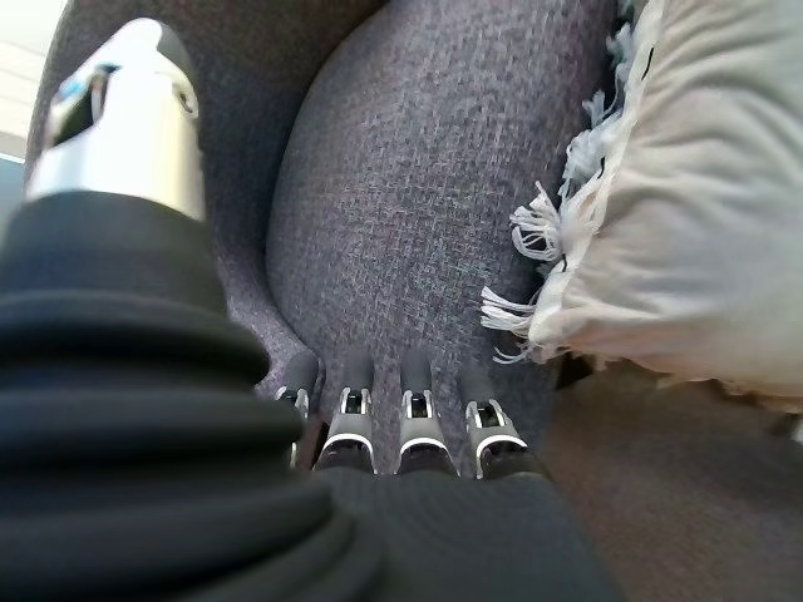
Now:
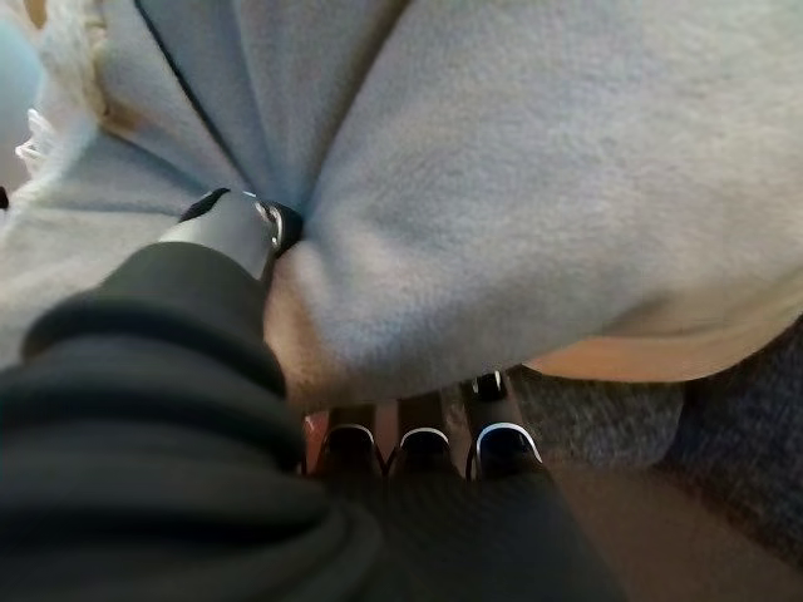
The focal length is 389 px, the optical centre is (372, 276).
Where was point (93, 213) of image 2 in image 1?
out of view
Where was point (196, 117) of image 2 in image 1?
out of view
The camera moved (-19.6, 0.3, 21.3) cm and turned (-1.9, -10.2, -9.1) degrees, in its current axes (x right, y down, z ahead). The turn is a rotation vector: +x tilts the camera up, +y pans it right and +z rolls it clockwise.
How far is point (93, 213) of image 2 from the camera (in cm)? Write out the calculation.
Match in image 1: out of view, so can't triangulate
Depth ≈ 9.6 cm
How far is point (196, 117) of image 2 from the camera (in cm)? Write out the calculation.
Match in image 1: out of view, so can't triangulate
Depth ≈ 9.1 cm
